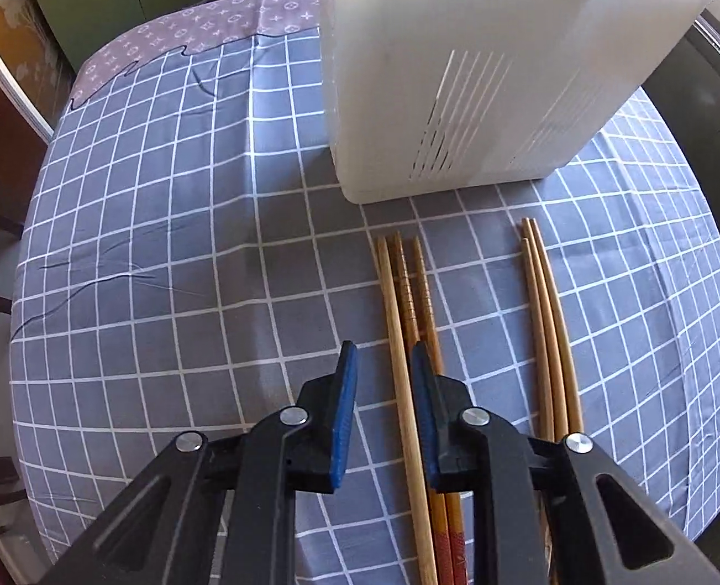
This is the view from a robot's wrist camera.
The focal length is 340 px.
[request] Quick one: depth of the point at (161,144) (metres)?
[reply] 0.172m from the camera.
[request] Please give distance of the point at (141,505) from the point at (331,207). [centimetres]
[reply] approx 14.8cm
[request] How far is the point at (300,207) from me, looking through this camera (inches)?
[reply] It's 6.5in away.
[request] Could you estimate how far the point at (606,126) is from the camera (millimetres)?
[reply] About 198mm.
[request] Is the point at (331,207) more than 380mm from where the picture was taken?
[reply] No.
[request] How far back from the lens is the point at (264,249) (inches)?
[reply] Its depth is about 6.2in.
